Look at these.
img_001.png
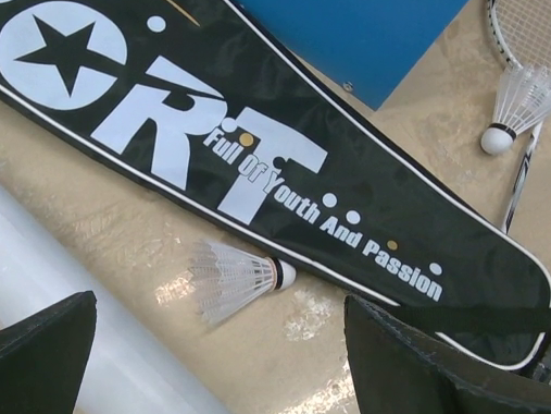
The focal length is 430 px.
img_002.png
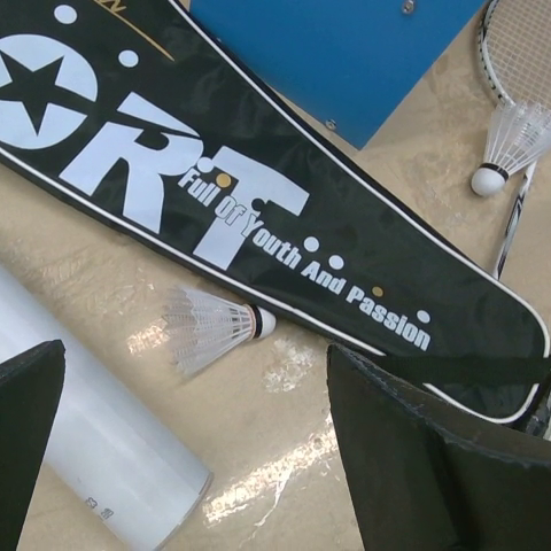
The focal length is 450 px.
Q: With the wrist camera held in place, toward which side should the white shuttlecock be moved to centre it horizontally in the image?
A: left
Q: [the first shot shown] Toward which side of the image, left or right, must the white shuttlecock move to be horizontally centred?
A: left
